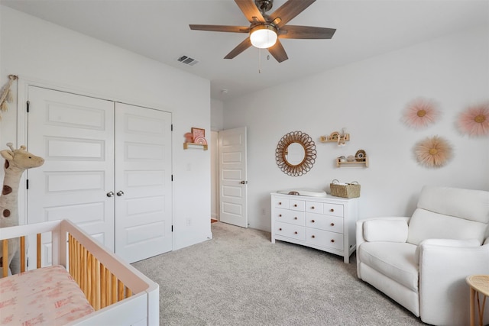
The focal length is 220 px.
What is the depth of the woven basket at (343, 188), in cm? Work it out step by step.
Edges: (329, 188), (360, 190)
Real size ≈ 39.3 cm
Apparent size = √((360 − 329)² + (190 − 188)²) = 31 px
Distance from the camera = focal length × real size ÷ apparent size = 220 × 39.3 ÷ 31 = 278.9 cm
